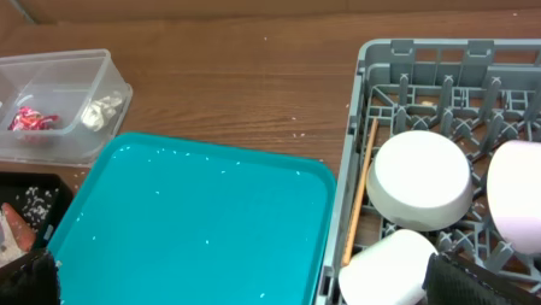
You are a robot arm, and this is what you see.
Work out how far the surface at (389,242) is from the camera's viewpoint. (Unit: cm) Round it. Somewhere near 40 centimetres.
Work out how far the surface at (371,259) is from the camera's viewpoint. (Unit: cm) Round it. Somewhere near 40 centimetres.
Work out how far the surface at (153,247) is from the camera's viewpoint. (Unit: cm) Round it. Somewhere near 56 centimetres.
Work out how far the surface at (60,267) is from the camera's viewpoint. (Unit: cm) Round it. Somewhere near 58 centimetres.
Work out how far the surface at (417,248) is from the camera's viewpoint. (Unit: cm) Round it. Somewhere near 39 centimetres.
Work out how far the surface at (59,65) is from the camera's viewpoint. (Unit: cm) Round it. Somewhere near 72 centimetres.
